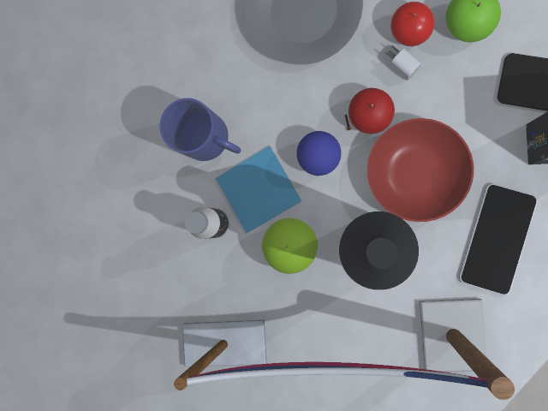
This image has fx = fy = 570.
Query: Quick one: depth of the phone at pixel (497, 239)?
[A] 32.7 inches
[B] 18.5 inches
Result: [A]
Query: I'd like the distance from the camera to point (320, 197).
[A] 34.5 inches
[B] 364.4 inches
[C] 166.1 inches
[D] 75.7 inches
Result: [A]
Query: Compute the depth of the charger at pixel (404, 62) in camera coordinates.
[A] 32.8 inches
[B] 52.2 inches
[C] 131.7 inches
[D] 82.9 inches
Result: [A]
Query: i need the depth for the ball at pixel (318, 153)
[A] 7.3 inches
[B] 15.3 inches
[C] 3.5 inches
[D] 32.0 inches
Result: [D]
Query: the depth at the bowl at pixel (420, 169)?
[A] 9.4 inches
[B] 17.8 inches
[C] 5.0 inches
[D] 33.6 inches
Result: [D]
